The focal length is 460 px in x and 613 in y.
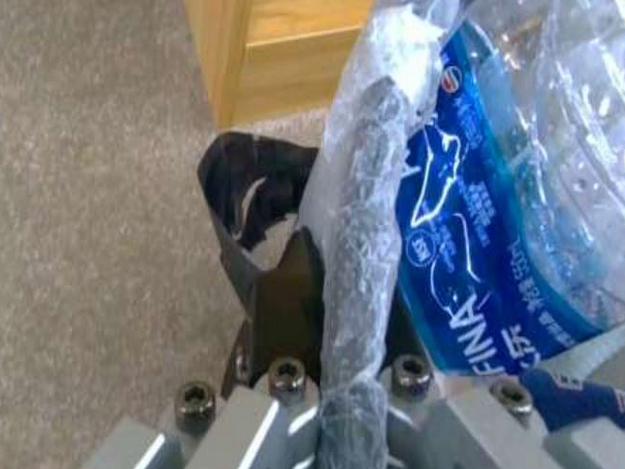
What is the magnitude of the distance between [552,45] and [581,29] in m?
0.01

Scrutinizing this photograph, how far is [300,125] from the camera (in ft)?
1.60

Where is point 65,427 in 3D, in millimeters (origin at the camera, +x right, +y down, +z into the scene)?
(-193, 113, 340)

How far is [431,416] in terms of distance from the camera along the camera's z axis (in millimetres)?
93

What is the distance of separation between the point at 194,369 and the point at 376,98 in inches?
12.13

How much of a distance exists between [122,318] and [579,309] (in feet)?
1.08

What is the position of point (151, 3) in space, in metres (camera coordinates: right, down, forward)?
(-0.170, -0.183, 0.484)

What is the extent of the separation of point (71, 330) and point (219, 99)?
0.20 metres

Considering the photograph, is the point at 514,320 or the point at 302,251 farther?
the point at 514,320

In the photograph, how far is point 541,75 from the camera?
0.18 metres

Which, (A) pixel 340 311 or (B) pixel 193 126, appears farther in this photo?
(B) pixel 193 126

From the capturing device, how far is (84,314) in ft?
1.21

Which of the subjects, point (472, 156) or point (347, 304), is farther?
point (472, 156)

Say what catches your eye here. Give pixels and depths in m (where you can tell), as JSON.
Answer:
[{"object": "clear bottle", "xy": [560, 159]}, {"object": "bunched liner", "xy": [360, 301], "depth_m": 0.105}]

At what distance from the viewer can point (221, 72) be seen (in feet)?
1.34

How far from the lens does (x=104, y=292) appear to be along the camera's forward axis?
0.38m

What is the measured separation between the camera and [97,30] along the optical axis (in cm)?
45.6

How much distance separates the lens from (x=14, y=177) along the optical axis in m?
0.39
